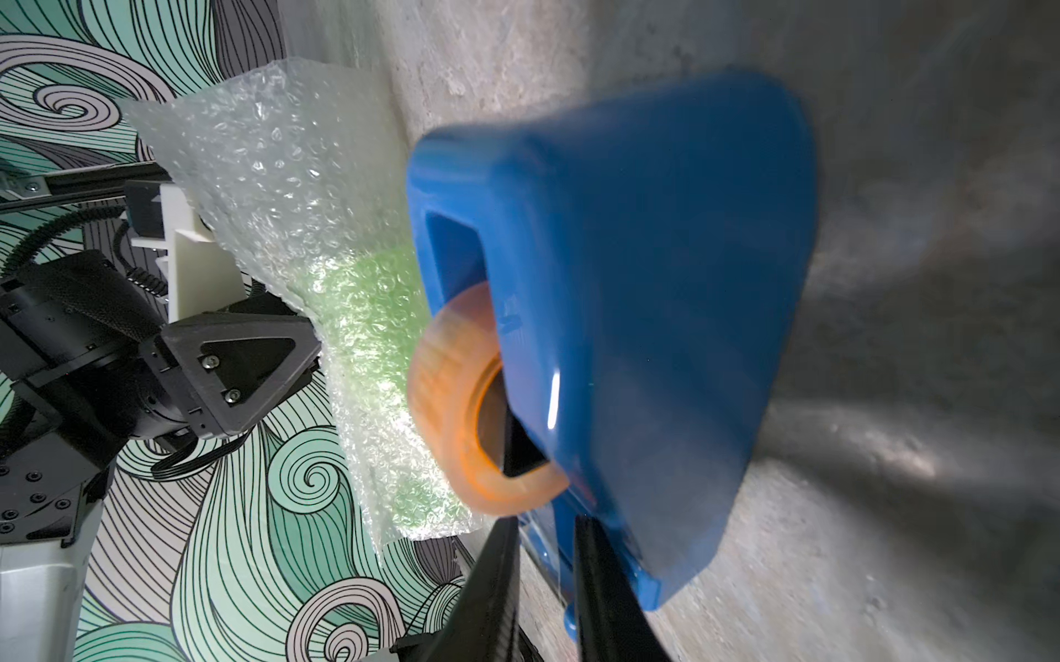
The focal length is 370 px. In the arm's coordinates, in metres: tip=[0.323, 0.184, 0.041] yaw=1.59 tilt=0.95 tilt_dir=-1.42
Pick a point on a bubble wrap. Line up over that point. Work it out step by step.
Bubble wrap: pixel (285, 150)
Where the gripper would land: (648, 459)
Error right in the picture ≈ -0.158 m
Error up in the picture ≈ 0.069 m
Picture right, in the arm's axes = (cos(yaw), sin(yaw)) = (cos(1.59), sin(1.59)) = (-0.019, 1.000)
Picture up, in the arm's axes = (-sin(yaw), cos(yaw)) = (-1.000, -0.019)
Move = error right × picture right + error up × picture up = -0.158 × (-0.019, 1.000) + 0.069 × (-1.000, -0.019) = (-0.066, -0.159) m
Target = tip + move = (0.323, 0.184) + (-0.066, -0.159) = (0.257, 0.025) m
Length of the move = √((-0.066)² + (-0.159)²) = 0.172 m
Lined up before moving (within 0.02 m)? 0.172 ≥ 0.02, so no
